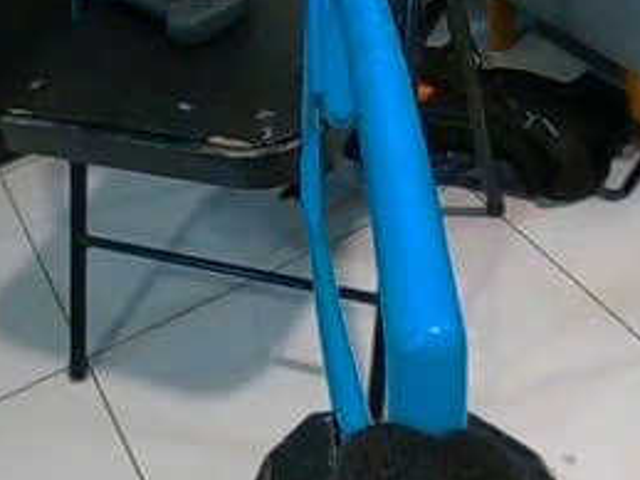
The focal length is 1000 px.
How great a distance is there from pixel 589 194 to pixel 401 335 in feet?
4.16

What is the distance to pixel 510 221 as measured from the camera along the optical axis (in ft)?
4.24

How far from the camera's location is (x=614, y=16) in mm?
1214

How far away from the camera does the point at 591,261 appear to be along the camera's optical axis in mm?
1212

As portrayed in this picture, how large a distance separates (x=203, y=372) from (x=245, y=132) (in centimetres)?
40.9

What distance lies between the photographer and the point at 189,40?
38.39 inches

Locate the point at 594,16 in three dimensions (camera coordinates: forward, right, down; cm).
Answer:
(125.0, 33.5, -27.3)

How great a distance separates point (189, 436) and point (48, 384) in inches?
8.38

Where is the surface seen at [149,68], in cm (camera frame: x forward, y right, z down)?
(96.8, -16.3, -16.3)

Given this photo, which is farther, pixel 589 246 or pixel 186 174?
pixel 589 246

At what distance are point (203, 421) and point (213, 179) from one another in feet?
1.17

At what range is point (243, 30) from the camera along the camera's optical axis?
995 millimetres

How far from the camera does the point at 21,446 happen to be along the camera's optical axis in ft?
3.74

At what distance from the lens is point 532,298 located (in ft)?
3.88

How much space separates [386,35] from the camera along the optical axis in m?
0.10

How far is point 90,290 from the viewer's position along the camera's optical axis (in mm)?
1325

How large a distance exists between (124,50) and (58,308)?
43.8 centimetres

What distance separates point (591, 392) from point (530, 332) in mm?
108

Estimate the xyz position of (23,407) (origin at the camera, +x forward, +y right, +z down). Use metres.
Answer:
(1.187, -0.357, 0.200)
